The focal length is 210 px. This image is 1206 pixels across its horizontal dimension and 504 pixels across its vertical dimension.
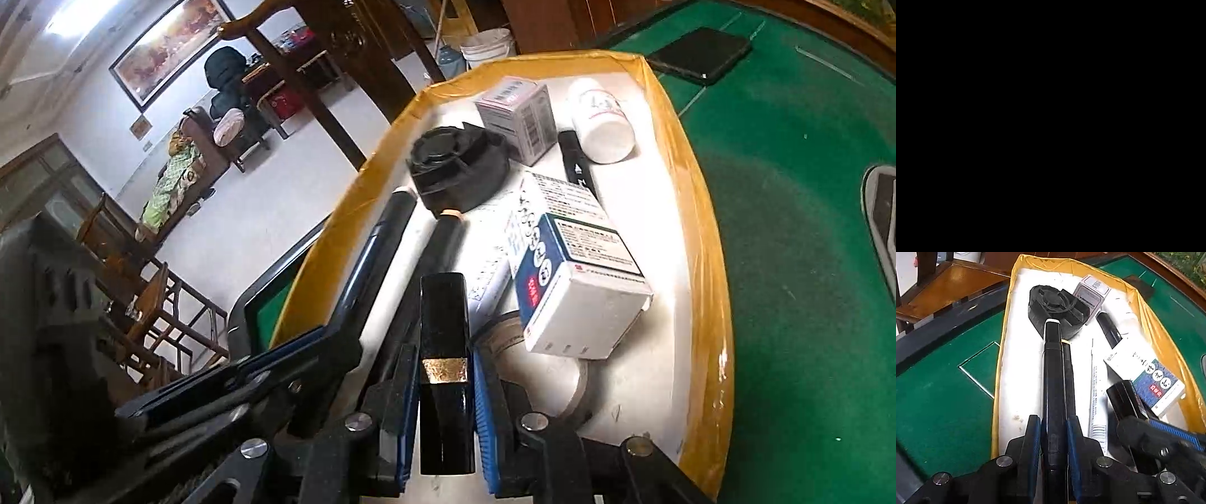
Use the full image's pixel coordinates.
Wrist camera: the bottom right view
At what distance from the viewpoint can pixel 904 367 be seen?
0.139 m

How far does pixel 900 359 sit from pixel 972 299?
11.2 centimetres

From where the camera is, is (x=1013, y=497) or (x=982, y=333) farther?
(x=982, y=333)

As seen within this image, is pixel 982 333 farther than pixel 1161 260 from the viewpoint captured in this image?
No

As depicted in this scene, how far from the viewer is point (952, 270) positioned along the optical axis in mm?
667

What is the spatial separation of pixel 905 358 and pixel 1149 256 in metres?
1.349

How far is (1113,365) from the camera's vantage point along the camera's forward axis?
0.599 feet

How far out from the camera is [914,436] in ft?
0.385

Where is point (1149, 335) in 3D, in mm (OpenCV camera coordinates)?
(131, -54, 246)

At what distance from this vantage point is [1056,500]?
0.309ft

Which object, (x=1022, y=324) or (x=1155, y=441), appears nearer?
(x=1155, y=441)

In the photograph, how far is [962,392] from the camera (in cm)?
15.0

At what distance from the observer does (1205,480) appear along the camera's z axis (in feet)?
0.209

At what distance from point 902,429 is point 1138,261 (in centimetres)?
79.7

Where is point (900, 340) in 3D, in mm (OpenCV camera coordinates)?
(-134, -31, 145)

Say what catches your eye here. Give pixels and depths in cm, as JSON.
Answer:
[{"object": "yellow-rimmed tray", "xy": [1155, 323], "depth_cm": 23.8}, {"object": "long black marker", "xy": [1053, 378], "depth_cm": 14.0}]

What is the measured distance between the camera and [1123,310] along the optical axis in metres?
0.241

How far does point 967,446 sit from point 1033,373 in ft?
0.262
